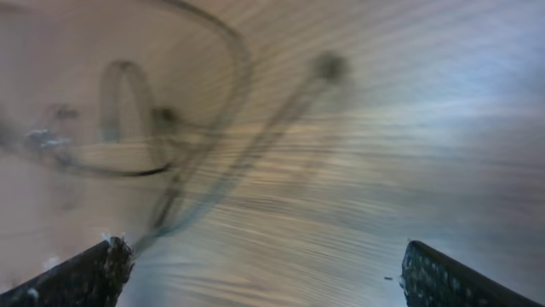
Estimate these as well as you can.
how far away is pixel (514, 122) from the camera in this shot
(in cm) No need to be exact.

approximately 15 cm

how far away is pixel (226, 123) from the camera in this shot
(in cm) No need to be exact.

approximately 28 cm

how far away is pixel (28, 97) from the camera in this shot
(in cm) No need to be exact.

approximately 77 cm

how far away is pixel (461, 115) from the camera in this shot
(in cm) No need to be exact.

approximately 16 cm

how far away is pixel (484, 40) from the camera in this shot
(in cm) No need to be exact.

approximately 15 cm

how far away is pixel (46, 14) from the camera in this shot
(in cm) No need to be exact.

approximately 60 cm

